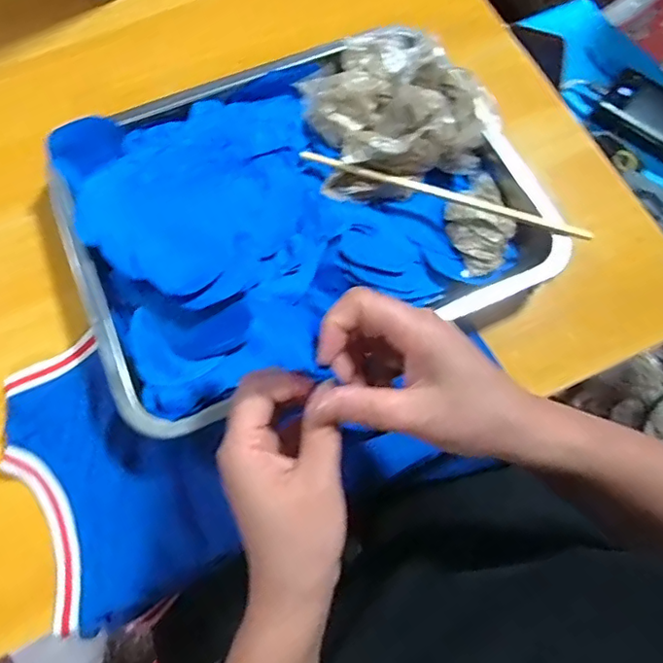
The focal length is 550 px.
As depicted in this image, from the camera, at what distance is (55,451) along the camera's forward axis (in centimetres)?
39.7

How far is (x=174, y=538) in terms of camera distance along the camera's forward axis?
40.8 cm

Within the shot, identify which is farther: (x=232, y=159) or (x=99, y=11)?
(x=99, y=11)

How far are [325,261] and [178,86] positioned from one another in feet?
1.045

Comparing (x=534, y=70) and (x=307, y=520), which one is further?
(x=534, y=70)

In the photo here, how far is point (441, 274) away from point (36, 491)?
1.120 feet

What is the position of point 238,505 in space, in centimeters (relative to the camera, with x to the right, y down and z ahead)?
(-4.9, 8.5, 29.3)

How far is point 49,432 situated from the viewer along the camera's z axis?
398mm

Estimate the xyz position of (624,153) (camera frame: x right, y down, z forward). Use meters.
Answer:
(0.326, -0.205, 0.638)

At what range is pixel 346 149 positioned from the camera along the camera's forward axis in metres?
0.429

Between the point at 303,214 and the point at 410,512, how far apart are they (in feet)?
1.148

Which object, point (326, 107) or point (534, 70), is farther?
point (534, 70)

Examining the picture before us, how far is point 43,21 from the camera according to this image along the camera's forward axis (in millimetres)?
518

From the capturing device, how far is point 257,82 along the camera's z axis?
46.3 cm

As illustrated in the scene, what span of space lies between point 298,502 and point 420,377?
8.7 centimetres

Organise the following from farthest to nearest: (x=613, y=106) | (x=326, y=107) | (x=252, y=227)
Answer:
(x=613, y=106) → (x=326, y=107) → (x=252, y=227)

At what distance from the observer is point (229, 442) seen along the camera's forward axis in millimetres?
294

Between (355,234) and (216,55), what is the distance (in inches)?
11.94

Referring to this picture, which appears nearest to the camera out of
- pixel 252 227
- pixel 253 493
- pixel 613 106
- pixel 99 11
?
pixel 253 493

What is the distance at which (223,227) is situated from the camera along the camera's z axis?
0.392 meters

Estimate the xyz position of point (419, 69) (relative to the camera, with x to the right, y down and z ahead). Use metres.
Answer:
(0.071, -0.213, 0.431)

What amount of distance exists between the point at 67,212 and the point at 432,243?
0.292 m

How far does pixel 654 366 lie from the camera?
939 millimetres
